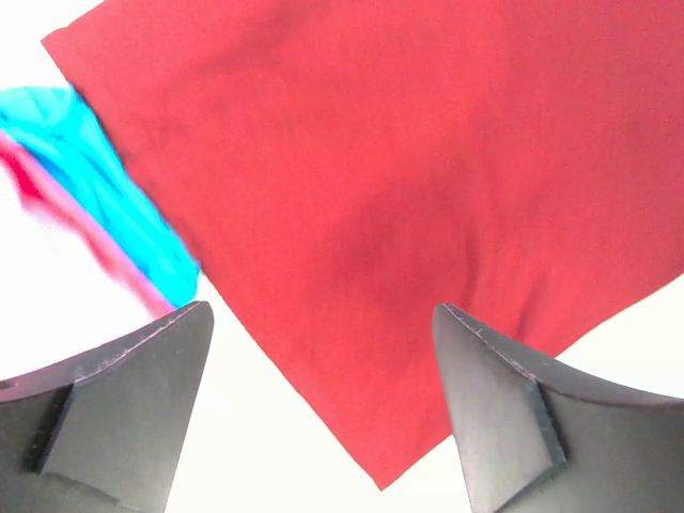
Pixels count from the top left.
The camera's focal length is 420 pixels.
**How far is the cloth at pixel (400,157) from my fingertips in cm?**
22.1 cm

